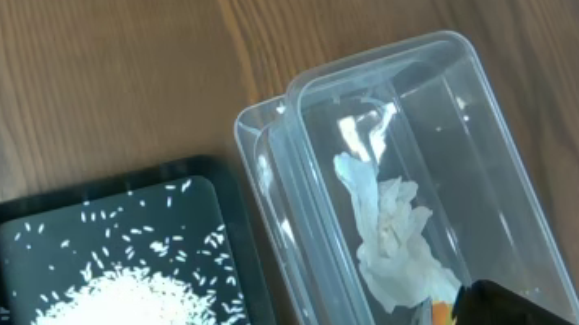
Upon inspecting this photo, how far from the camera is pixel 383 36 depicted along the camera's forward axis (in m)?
0.468

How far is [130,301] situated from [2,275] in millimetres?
90

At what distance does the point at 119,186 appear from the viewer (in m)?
0.376

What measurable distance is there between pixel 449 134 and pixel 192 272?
0.214 m

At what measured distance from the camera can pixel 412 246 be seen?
407 millimetres

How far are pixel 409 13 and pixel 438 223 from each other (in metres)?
0.185

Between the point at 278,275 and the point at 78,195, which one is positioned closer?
the point at 78,195

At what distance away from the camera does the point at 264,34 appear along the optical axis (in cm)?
43.3

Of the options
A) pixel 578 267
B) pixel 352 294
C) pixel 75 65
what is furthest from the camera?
pixel 578 267

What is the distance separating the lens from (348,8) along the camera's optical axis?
1.515 feet

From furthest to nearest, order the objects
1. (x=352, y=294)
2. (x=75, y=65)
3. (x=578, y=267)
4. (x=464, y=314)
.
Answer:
1. (x=578, y=267)
2. (x=75, y=65)
3. (x=352, y=294)
4. (x=464, y=314)

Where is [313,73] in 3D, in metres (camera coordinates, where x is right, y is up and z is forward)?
(0.013, 0.054, 0.324)

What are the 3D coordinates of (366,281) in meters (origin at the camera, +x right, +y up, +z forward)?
(0.054, -0.086, 0.402)

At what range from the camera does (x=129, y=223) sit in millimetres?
376

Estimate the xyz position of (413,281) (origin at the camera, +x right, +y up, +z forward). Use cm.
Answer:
(8.7, -8.5, 40.3)

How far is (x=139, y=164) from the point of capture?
1.267 feet

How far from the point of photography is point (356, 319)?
35.5 cm

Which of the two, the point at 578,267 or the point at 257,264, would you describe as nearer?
the point at 257,264

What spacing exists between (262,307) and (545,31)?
14.55 inches

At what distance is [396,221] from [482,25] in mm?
218

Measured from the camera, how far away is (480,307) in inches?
3.51

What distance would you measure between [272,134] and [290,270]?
0.340 feet

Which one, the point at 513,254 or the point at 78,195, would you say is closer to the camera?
the point at 78,195
